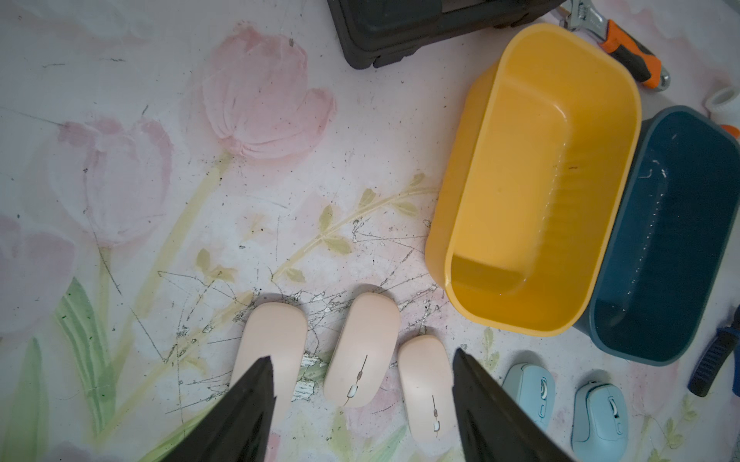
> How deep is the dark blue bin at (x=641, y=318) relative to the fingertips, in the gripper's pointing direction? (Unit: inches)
about 7.0 in
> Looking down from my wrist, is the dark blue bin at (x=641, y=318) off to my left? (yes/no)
no
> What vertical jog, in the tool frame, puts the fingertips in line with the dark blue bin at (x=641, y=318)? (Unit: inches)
6.2 in down
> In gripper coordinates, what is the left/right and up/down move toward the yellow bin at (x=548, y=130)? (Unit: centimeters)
20.8 cm right, 4.5 cm up
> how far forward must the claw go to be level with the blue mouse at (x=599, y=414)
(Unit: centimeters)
about 12.6 cm
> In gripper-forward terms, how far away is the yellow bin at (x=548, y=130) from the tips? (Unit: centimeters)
about 24.5 cm
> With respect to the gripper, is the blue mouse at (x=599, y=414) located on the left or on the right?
right
